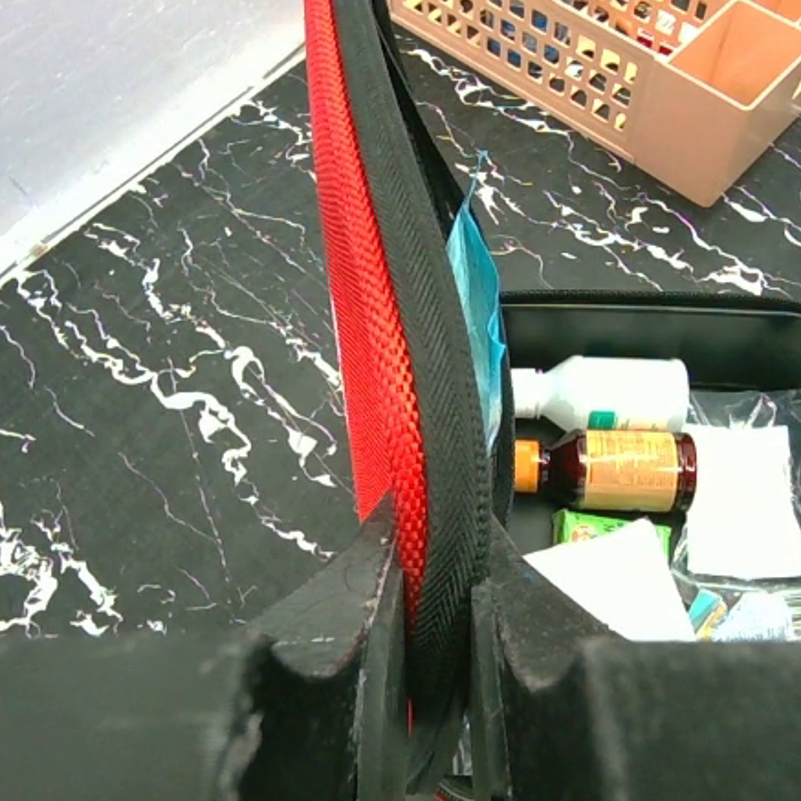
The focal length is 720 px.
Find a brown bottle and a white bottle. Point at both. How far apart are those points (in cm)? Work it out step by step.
Brown bottle: pixel (598, 468), depth ≈ 37.8 cm
White bottle: pixel (591, 393), depth ≈ 40.1 cm
Difference across the image ≈ 4.0 cm
Depth difference = 40.1 − 37.8 = 2.3 cm
Straight-line distance = √(difference across the image² + depth difference²) = √(4.0² + 2.3²) = 4.6 cm
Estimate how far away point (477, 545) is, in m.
0.101
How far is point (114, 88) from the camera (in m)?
0.514
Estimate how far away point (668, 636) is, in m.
0.340
